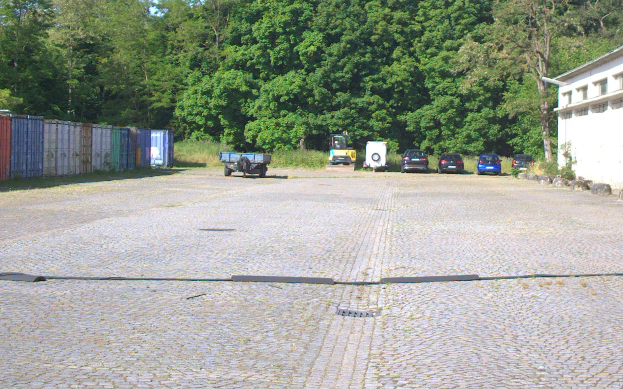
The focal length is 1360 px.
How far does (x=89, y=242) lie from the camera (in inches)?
859

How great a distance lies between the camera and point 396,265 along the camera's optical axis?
62.2 ft

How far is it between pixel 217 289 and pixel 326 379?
567 cm

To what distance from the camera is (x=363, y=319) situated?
13.7 meters

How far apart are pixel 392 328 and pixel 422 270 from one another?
19.1ft

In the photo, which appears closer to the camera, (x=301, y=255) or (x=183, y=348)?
(x=183, y=348)

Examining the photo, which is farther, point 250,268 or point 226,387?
point 250,268

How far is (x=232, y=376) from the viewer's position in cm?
937

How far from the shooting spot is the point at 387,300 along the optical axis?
14.9 m

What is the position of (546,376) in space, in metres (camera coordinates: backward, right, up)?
(-9.50, 1.64, -1.27)

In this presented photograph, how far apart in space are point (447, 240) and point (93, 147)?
42.7 meters

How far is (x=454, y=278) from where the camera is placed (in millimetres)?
16352

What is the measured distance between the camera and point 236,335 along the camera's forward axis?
37.9 feet

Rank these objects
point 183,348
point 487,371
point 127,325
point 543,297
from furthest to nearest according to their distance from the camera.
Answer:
point 543,297, point 127,325, point 183,348, point 487,371

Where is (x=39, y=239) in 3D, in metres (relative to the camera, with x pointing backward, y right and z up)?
(-22.79, -4.57, -0.75)

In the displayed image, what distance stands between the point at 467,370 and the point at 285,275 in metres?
7.18

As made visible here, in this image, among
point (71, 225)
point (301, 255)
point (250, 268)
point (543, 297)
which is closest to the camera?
point (543, 297)

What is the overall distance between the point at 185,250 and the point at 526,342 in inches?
387

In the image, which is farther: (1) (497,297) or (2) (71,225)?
(2) (71,225)

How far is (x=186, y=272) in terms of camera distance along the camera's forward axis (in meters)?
16.8

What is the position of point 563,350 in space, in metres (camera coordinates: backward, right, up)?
(-10.74, 1.99, -1.23)

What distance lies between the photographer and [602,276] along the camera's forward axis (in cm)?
1673

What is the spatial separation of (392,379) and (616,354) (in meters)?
2.11
